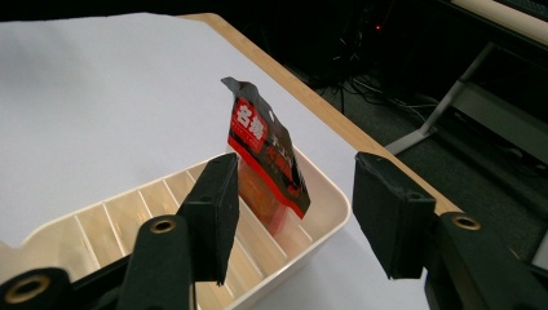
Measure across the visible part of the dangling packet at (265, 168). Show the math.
True span ≈ 12.7 cm
Edge pixels: (237, 81), (283, 221)
Span in the image = √((283 - 237)² + (221 - 81)²) = 147 px
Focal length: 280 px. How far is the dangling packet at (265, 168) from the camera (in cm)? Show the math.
Distance from the camera = focal length · true span / span in the image = 280 · 12.7 / 147 = 24.2 cm
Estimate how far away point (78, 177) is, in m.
0.308
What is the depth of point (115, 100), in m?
0.402
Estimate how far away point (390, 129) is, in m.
1.674
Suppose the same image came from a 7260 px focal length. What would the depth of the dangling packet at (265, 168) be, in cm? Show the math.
Distance from the camera = focal length · true span / span in the image = 7260 · 12.7 / 147 = 627.2 cm
